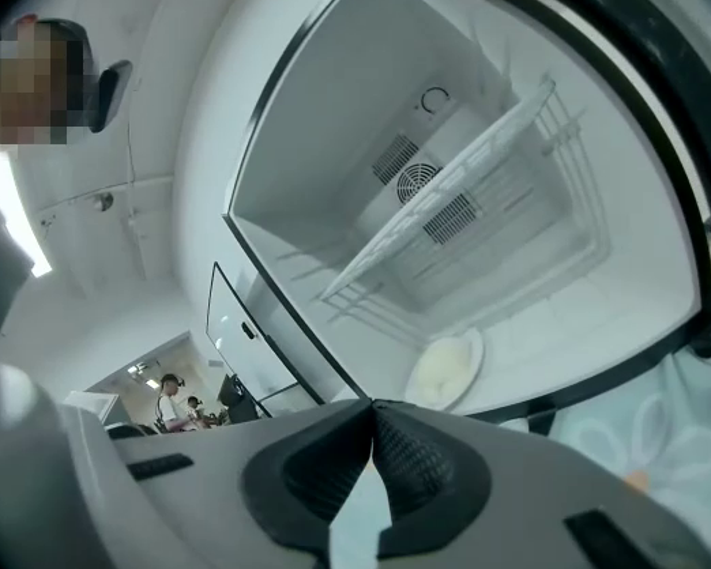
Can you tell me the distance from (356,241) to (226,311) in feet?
4.10

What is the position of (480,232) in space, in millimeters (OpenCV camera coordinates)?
(196, -86, 290)

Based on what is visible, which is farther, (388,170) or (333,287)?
(388,170)

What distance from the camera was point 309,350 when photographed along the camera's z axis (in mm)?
1367

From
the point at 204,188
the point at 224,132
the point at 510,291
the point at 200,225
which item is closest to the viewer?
the point at 510,291

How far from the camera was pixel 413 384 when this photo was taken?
0.893 feet

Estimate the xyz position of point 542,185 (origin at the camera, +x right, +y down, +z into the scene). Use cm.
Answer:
(26.0, -14.6, 21.2)

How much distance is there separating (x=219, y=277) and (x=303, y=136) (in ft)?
3.89

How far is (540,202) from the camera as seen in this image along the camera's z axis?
222 millimetres

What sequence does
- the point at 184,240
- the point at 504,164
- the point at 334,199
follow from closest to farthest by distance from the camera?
the point at 504,164, the point at 334,199, the point at 184,240

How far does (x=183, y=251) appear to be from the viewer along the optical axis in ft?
6.29

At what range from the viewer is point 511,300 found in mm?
277

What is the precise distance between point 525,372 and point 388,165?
363 mm

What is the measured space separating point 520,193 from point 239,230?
1.374 ft

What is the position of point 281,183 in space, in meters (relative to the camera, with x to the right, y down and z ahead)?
(-0.113, -0.154, 0.291)

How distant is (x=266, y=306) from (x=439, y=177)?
1.54 m

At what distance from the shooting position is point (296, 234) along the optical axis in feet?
1.10

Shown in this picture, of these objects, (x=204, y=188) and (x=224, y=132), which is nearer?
(x=224, y=132)

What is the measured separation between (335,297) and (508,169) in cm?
32.3

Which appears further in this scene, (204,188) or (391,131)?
(204,188)

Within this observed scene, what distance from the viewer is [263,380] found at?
1.36 metres

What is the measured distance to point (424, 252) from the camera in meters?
0.35

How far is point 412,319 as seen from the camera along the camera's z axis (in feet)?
1.30
